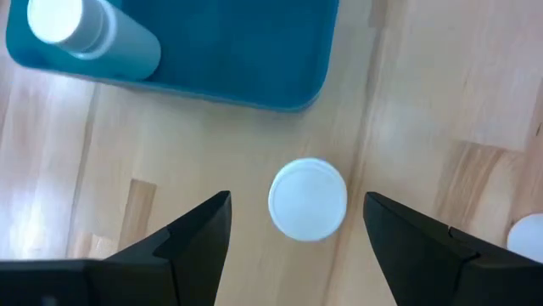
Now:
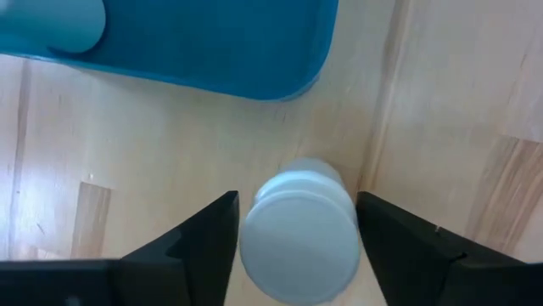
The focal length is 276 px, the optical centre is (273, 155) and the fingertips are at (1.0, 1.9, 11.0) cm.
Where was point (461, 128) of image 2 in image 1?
[425, 135]
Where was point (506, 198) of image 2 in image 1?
[460, 187]
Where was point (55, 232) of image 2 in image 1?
[108, 219]
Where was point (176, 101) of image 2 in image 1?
[210, 116]
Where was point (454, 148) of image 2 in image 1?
[420, 150]
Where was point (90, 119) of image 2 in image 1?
[142, 130]
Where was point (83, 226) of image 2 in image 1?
[131, 214]
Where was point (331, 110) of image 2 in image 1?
[327, 123]
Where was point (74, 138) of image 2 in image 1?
[128, 144]
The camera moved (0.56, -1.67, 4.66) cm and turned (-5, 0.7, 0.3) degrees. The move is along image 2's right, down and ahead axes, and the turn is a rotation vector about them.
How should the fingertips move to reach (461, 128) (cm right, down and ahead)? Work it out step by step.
In image 1: (425, 135)
Lens distortion: small
Corrected for the turn = (425, 135) rotated by (5, -0.7, -0.3) degrees = (422, 110)
Disparity in x = 422 - 461 = -39 px
Pixels from centre = 422 - 273 = 149 px
Depth = (focal length × move right - pixels from centre × move ahead) / disparity = (276 × 0.56 - 149 × 4.66) / (-39) = (154.56 - 694.34) / (-39) = -539.78 / (-39) = 13.8 cm
Right of the camera = (x - centre x) × depth / focal length = (461 - 273) × 13.8 / 276 = 9.4 cm
Down from the camera = (y - centre y) × depth / focal length = (128 - 155) × 13.8 / 276 = -1.4 cm
Offset = (right, down, depth) - fingertips = (9.4, -1.4, 13.8) - (1.0, 1.9, 11.0) = (8.4, -3.3, 2.8) cm
Is that point where the fingertips would close? no
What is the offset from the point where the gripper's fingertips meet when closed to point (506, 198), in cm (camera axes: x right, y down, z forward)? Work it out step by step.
In image 1: (460, 187)
Lens distortion: small
Corrected for the turn = (460, 187) rotated by (5, -0.7, -0.3) degrees = (454, 162)
Disparity in x = 454 - 506 = -52 px
Pixels from centre = 454 - 273 = 181 px
Depth = (focal length × move right - pixels from centre × move ahead) / disparity = (276 × 0.56 - 181 × 4.66) / (-52) = (154.56 - 843.46) / (-52) = -688.9 / (-52) = 13.2 cm
Right of the camera ≈ 11.3 cm
Down from the camera ≈ 2.1 cm
Offset = (right, down, depth) - fingertips = (11.3, 2.1, 13.2) - (1.0, 1.9, 11.0) = (10.3, 0.2, 2.2) cm
Is that point where the fingertips would close? no
